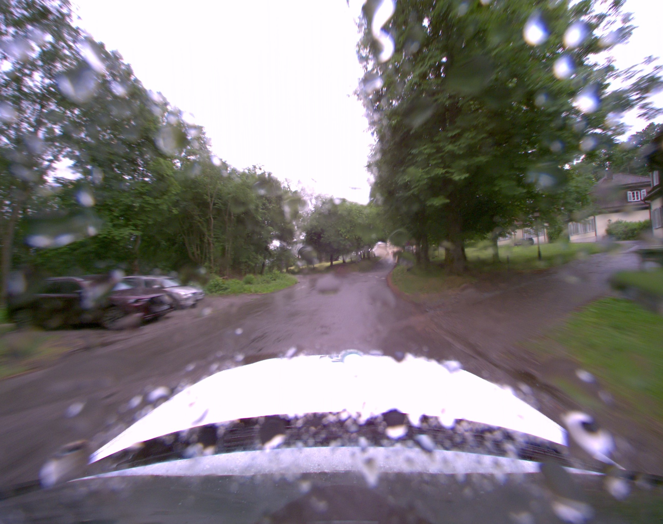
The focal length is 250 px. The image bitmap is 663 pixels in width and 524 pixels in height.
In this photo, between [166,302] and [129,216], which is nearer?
[166,302]

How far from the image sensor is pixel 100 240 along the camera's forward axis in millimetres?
18154

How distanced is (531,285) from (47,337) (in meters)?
15.4

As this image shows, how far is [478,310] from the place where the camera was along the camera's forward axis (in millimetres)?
6772

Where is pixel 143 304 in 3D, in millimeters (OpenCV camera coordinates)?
(-6180, 1388, 7947)

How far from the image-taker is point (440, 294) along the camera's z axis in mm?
9835

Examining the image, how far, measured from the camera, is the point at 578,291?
703cm

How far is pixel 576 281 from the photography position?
819 centimetres

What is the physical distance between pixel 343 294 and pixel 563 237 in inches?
2042

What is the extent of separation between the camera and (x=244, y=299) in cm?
1405

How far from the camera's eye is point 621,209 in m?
34.3

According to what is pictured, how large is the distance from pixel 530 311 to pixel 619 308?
1448mm

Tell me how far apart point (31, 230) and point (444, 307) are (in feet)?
118

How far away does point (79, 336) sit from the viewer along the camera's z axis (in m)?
7.46

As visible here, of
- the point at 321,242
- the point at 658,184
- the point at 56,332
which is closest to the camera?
the point at 56,332

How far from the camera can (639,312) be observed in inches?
184

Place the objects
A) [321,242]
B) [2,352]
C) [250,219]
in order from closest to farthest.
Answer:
[2,352]
[250,219]
[321,242]

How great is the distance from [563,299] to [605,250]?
13654 millimetres

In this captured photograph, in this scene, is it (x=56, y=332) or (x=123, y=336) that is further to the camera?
(x=56, y=332)

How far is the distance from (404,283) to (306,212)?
151 feet

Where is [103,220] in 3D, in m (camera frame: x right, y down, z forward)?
(-16.79, -2.88, 17.92)

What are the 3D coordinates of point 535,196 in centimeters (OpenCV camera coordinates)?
(1257, -400, 1566)
